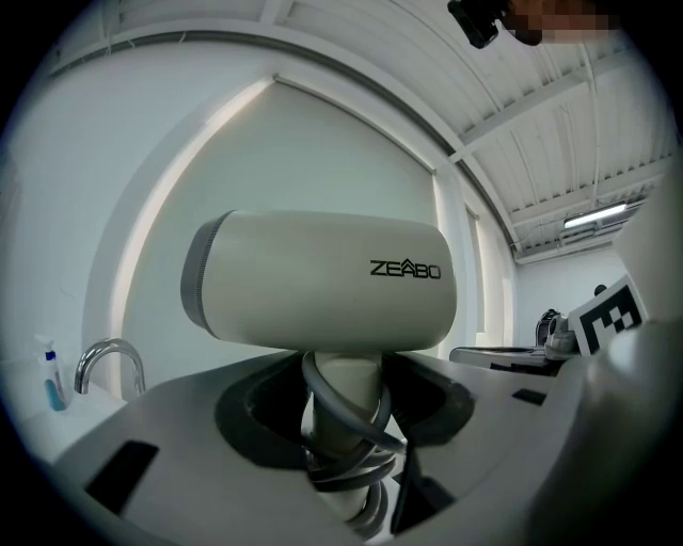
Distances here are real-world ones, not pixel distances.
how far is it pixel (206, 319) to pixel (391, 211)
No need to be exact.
The 3D distance between pixel (206, 319) and pixel (391, 211) comes to 93 cm.
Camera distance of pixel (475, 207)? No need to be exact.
The estimated depth of pixel (475, 207) from the camera is 162 cm.
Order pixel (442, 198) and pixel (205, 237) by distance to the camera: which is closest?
In the comparison between pixel (442, 198) and pixel (205, 237), the closer to the camera is pixel (205, 237).
